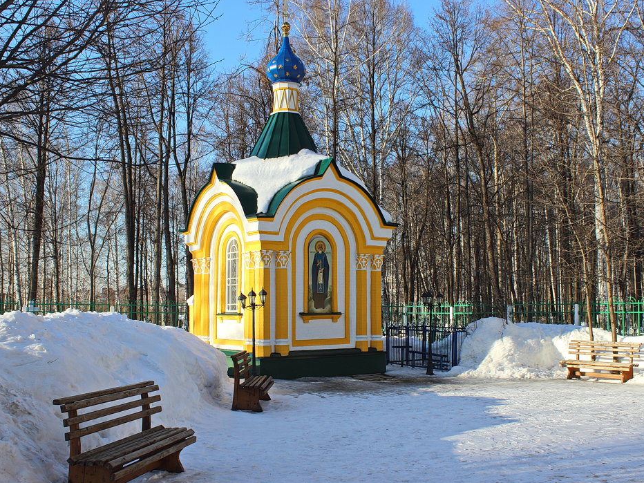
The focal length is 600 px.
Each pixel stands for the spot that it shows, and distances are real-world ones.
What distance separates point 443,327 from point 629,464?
11762 millimetres

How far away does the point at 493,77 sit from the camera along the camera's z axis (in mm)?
23010

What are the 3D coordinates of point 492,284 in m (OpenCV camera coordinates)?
(6.33, 1.59, 22.13)

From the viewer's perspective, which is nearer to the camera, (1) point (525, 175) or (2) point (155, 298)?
(1) point (525, 175)

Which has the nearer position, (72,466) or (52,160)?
(72,466)

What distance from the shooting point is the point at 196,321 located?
17.2 m

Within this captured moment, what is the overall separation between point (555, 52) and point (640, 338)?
7791 millimetres

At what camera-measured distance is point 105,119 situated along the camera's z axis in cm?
608

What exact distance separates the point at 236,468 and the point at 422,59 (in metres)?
21.7

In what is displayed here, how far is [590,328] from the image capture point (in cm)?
1503

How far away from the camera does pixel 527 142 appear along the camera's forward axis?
77.6ft

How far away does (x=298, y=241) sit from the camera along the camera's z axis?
50.4 ft

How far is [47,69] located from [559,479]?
6.02m

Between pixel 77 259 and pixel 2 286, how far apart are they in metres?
6.76

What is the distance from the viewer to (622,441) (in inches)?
283

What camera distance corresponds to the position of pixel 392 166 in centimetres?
3232

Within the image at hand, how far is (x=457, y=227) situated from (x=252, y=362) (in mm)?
17387

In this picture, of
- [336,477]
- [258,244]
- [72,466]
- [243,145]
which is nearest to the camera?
[72,466]

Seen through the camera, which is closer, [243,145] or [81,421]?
[81,421]

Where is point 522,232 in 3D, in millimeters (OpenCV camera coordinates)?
(10892, -490, 32394)

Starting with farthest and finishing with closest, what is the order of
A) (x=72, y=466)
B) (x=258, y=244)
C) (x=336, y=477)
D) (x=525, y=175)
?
1. (x=525, y=175)
2. (x=258, y=244)
3. (x=336, y=477)
4. (x=72, y=466)

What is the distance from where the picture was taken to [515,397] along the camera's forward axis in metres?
11.1

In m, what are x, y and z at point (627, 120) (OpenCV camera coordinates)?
(8.83, -3.49, 17.09)
